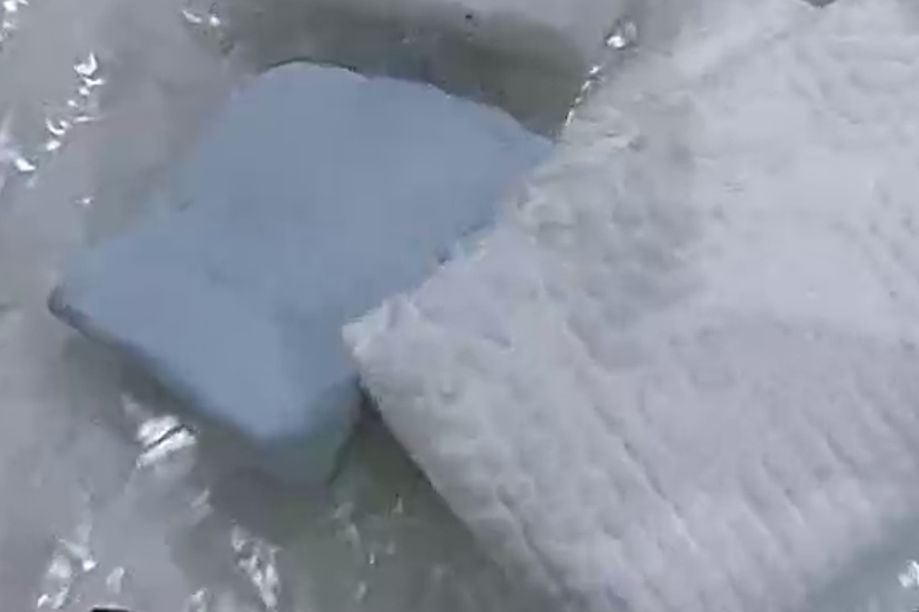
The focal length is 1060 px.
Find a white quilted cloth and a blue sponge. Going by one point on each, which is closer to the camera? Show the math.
White quilted cloth: at (790, 285), depth ≈ 17.5 cm
Blue sponge: at (321, 192), depth ≈ 22.2 cm
Comparison: 17.5 < 22.2
Answer: white quilted cloth
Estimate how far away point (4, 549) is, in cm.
20.3
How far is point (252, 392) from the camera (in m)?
0.200
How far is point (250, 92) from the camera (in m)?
0.231
